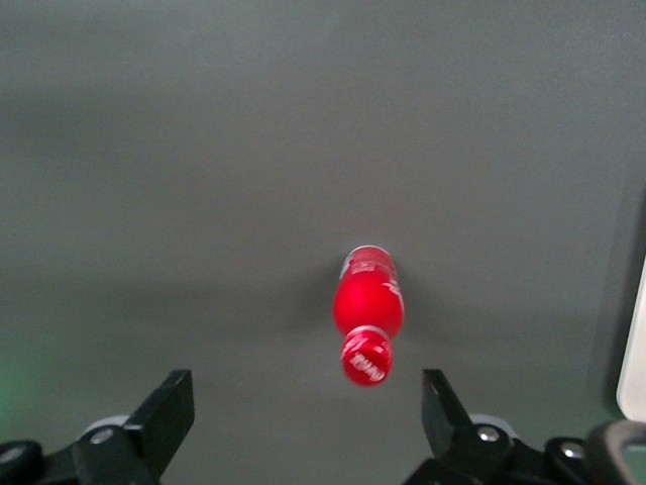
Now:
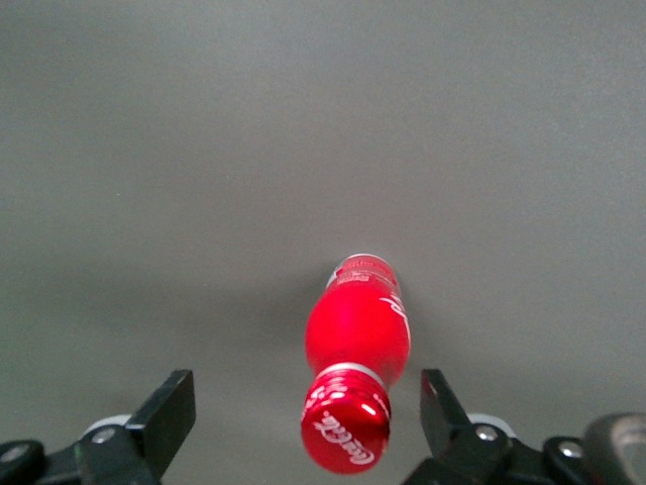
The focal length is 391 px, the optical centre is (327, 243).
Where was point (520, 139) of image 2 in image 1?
[472, 142]
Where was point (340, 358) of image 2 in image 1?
[359, 324]
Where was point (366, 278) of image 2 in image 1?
[372, 268]
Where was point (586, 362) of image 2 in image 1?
[545, 300]
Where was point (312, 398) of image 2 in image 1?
[346, 347]
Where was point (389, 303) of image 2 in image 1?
[388, 287]
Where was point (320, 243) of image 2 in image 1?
[332, 242]
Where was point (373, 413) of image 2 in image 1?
[383, 351]
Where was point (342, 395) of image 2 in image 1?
[363, 343]
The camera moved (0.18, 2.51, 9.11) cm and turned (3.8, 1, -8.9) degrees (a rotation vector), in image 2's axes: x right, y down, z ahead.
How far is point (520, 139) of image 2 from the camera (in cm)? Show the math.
In image 1: (472, 142)
Lens distortion: small
Without the rotation = (472, 142) rotated by (-3.8, -1, 8.9) degrees = (474, 192)
Disparity in y = 192 − 139 = 53 px
Pixels from centre = 192 − 243 = -51 px
Depth = (focal length × move down − pixels from centre × move ahead) / disparity = (391 × 2.51 − (-51) × 9.11) / 53 = (981.41 − (-464.61)) / 53 = 1446.02 / 53 = 27.3 cm
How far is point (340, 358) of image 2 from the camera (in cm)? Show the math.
In image 1: (359, 324)
Lens distortion: small
Without the rotation = (359, 324) rotated by (-3.8, -1, 8.9) degrees = (337, 355)
Disparity in x = 337 − 340 = -3 px, too small to triangulate
Depth by eye ≈ 14.6 cm
